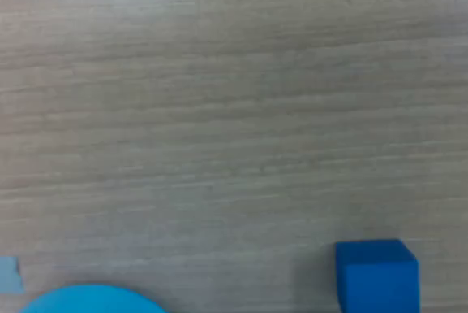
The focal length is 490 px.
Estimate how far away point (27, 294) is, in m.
0.207
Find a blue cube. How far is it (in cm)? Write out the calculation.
Pixel: (377, 271)
Opposite edges: (337, 287), (418, 283)
Size in pixels = √((418 − 337)² + (287 − 283)²) = 81 px
Actual size ≈ 3.0 cm
Distance from the camera = focal length × actual size ÷ size in pixels = 490 × 3.0 ÷ 81 = 18.1 cm
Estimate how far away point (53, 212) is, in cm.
19.8
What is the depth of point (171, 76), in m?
0.185
